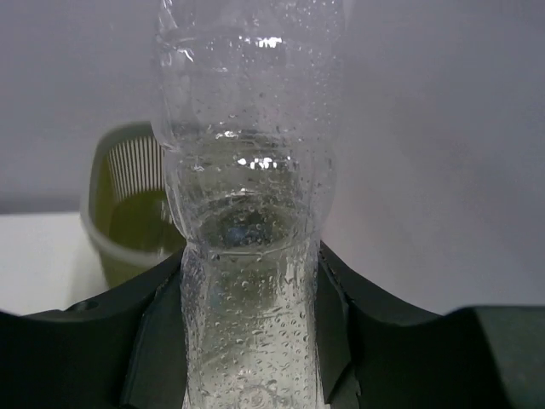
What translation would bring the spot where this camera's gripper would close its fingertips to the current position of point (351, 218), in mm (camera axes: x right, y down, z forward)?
(160, 1, 503)

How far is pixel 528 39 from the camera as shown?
33.5 cm

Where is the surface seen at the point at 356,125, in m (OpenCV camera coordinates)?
(0.156, -0.156, 0.621)

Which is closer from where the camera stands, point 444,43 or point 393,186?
point 444,43

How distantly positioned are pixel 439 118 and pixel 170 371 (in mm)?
457

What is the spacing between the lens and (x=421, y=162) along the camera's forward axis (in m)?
0.47

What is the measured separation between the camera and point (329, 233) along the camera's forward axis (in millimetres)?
736

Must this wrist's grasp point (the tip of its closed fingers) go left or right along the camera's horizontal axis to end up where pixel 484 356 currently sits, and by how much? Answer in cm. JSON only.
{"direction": "right", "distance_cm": 2.9}

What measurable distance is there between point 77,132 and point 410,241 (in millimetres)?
611

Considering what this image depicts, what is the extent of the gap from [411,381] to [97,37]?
0.64 meters

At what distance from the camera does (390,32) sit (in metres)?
0.52

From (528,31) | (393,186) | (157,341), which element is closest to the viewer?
(157,341)

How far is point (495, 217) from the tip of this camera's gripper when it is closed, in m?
0.34

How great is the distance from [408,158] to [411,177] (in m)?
0.03

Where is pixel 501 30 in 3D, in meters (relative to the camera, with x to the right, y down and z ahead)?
(0.249, -0.196, 0.360)

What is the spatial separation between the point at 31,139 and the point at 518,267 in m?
0.76

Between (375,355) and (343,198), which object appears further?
(343,198)

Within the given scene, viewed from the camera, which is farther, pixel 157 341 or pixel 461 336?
pixel 157 341

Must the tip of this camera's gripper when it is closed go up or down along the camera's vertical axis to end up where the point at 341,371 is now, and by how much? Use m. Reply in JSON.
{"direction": "down", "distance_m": 0.027}

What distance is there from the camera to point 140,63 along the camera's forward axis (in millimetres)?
568

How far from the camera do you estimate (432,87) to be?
1.472 ft

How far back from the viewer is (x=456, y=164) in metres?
0.42

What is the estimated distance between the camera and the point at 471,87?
1.296 feet

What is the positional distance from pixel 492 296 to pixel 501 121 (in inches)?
7.79

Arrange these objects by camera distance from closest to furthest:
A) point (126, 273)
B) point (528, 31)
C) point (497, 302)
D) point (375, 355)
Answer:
point (375, 355) < point (126, 273) < point (528, 31) < point (497, 302)

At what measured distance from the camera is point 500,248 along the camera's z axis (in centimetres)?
37.0

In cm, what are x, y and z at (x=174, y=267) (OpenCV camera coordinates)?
(-3.2, 1.9, 10.8)
